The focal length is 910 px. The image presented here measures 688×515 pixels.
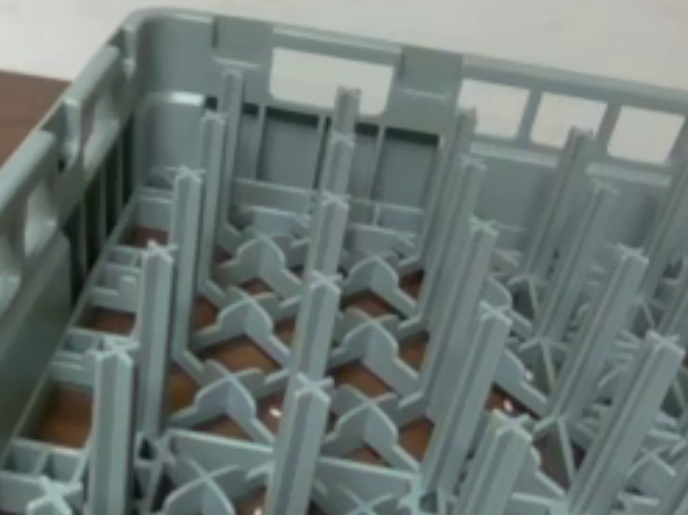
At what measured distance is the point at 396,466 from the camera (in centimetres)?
33.3

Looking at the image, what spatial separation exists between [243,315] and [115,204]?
0.307ft

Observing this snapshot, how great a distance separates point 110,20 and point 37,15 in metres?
0.05

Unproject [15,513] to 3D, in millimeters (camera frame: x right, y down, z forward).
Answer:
(-109, 85, 285)

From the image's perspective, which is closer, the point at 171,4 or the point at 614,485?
the point at 614,485

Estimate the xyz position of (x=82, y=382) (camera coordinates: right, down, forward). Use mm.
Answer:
(-102, 49, 341)

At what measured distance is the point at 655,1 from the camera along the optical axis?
0.58 meters

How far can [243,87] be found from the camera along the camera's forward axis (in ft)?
1.51

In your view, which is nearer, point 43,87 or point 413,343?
point 413,343

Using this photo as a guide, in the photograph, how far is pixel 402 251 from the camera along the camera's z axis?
0.47 m

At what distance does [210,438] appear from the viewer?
0.32m

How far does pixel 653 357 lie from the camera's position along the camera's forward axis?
0.28 meters

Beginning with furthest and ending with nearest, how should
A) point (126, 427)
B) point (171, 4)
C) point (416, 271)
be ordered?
point (171, 4)
point (416, 271)
point (126, 427)

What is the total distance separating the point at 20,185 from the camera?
286 millimetres

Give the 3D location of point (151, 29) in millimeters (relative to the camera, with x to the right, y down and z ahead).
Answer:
(-95, -112, 444)

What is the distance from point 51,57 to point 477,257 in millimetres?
386

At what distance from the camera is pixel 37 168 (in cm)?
29.9

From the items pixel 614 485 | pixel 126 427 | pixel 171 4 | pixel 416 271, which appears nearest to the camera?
pixel 126 427

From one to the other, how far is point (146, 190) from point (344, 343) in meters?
0.15

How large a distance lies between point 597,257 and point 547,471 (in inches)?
6.10

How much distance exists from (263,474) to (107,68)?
18.5 centimetres

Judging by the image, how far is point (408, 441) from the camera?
1.156ft
